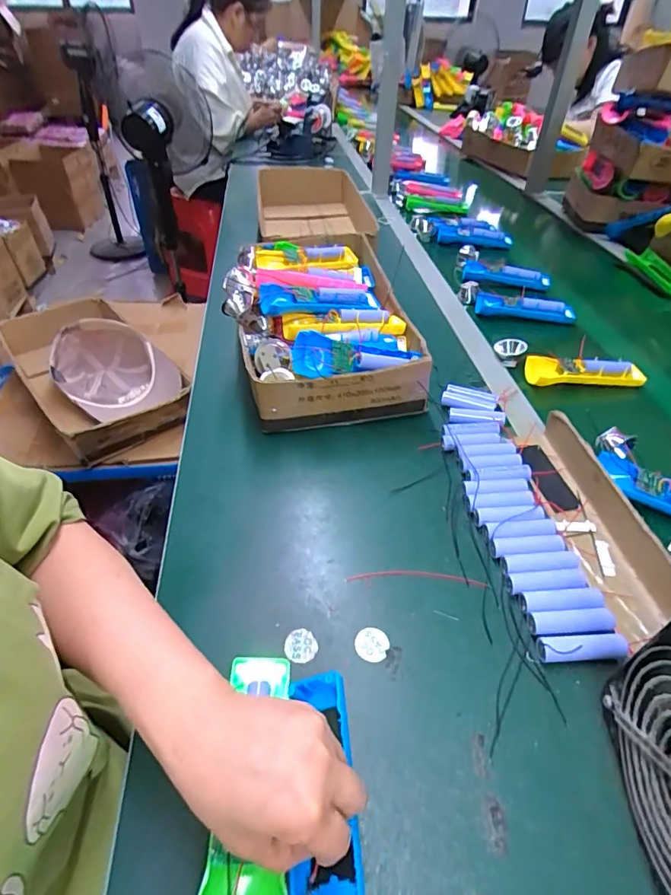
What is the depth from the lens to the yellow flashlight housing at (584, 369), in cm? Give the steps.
Edge pixels: (523, 373), (644, 375)
Physical size parallel to the image plane ≈ 16.8 cm
Size in the image = sqrt((644 - 523)^2 + (375 - 373)^2) = 121 px
Focal length ≈ 470 px
Depth = focal length * physical size / size in the image = 470 * 16.8 / 121 = 65.3 cm
